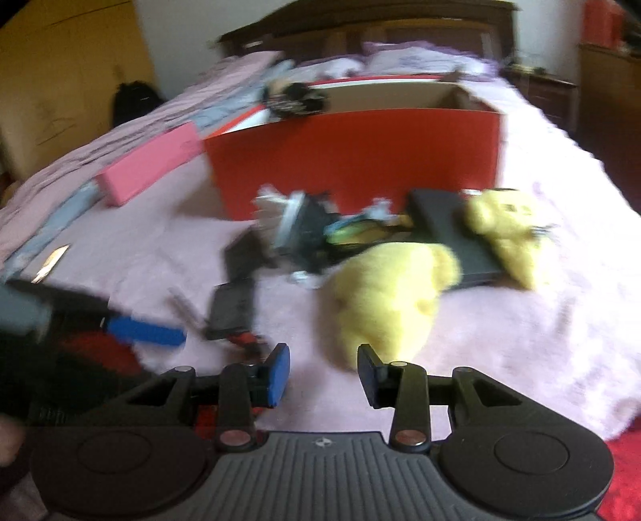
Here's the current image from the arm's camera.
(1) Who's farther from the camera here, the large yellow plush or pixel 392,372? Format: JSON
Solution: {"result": "large yellow plush"}
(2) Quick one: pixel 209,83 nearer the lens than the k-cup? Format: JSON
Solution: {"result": null}
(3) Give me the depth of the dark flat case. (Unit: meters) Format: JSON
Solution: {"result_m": 0.230}
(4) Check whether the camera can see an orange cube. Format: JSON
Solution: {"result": false}
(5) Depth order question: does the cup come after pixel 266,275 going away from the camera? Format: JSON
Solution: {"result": null}
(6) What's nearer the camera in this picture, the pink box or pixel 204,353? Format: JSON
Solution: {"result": "pixel 204,353"}
